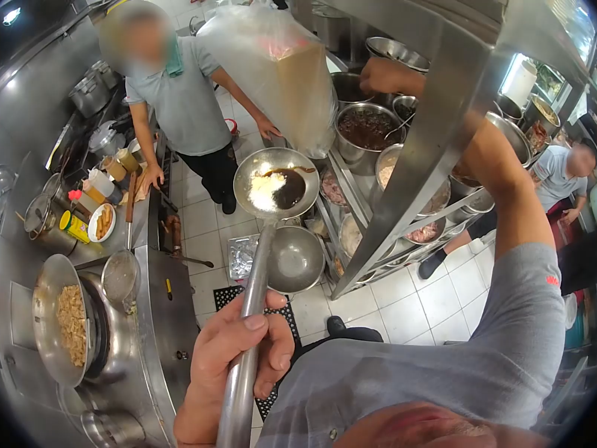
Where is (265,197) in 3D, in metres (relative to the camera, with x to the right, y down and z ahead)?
(-0.054, -0.042, 0.369)

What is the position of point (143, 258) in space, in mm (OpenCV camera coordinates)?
(-610, 151, 755)

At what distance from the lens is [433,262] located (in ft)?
4.683

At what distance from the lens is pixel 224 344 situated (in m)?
0.150

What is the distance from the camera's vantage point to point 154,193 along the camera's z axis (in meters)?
0.917

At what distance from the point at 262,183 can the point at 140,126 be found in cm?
88.0

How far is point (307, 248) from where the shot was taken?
110.4cm

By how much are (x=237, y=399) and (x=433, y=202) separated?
0.375m

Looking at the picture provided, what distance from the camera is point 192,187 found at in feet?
5.946

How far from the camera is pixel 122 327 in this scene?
0.667 meters

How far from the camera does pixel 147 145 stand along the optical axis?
852 mm

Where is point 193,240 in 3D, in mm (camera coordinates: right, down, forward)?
(-783, 136, 1593)

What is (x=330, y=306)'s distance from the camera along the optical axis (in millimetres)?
1390

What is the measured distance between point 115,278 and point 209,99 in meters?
0.888

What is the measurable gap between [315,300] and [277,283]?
0.486 metres

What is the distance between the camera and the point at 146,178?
35.21 inches

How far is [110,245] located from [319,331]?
127.2 cm
